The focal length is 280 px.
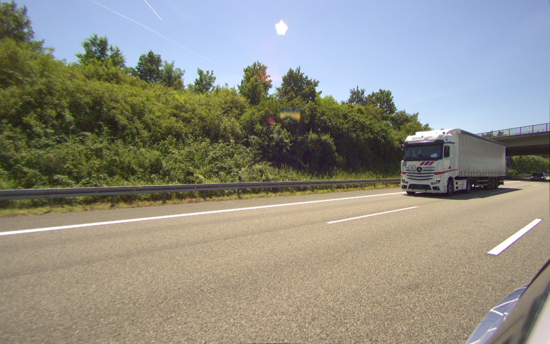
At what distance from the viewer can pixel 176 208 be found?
10.5 metres

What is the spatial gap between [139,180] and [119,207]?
11.2 feet

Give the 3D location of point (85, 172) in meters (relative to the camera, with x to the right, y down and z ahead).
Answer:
(-8.54, 0.18, 13.08)

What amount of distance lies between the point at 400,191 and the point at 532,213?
937 centimetres

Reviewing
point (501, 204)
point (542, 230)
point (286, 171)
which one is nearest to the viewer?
point (542, 230)

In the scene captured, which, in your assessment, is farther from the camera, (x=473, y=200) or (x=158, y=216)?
(x=473, y=200)

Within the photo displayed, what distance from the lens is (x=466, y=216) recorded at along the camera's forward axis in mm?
8849

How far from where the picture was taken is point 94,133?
16.4 m

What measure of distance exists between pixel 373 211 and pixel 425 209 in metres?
2.34

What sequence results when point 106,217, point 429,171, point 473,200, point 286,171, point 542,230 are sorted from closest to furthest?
1. point 542,230
2. point 106,217
3. point 473,200
4. point 429,171
5. point 286,171

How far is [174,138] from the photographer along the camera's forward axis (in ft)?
59.2

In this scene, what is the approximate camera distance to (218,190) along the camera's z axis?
1602 cm

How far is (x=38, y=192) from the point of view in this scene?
31.7ft

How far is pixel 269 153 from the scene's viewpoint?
72.0ft

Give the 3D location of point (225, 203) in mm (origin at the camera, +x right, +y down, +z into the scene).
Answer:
(-1979, 1424, 12162)

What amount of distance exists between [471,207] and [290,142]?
14034 millimetres

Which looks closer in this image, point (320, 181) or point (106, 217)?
point (106, 217)

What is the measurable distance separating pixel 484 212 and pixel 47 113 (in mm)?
20119

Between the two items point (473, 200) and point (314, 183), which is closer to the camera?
point (473, 200)

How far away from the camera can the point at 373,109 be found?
4116cm

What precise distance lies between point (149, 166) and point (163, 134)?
4.21 metres

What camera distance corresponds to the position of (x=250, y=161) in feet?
65.0

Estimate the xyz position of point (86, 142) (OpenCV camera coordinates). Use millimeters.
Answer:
(-9414, -1309, 14508)
